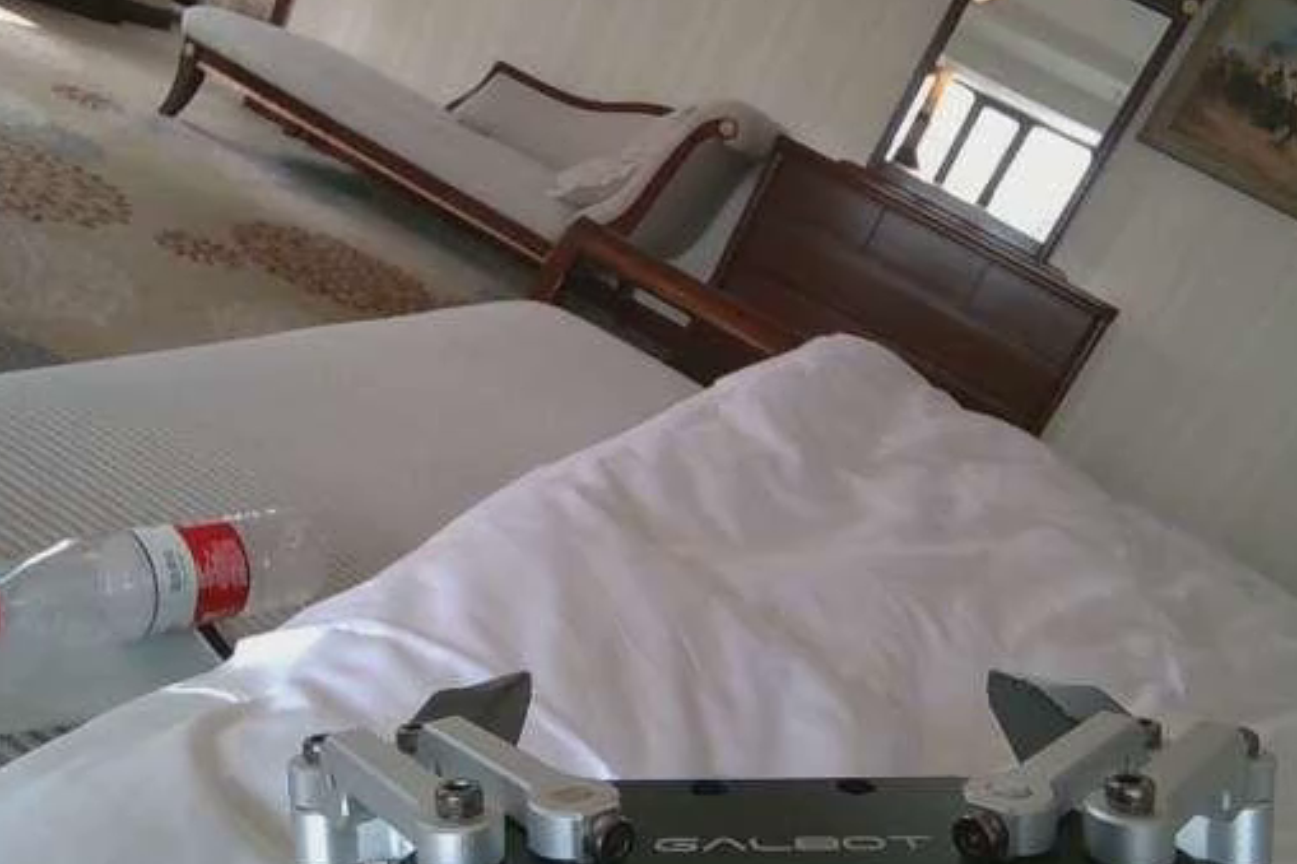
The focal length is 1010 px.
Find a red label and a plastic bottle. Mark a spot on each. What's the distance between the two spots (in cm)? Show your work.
Red label: pixel (212, 544), depth ≈ 58.8 cm
Plastic bottle: pixel (128, 587), depth ≈ 54.7 cm
Gap across the image ≈ 3.4 cm
Depth gap = 58.8 - 54.7 = 4.1 cm
Total distance = √(gap across the image² + depth gap²) = √(3.4² + 4.1²) = 5.3 cm
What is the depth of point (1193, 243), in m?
3.331
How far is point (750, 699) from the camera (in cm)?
46.9
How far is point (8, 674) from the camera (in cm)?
50.6
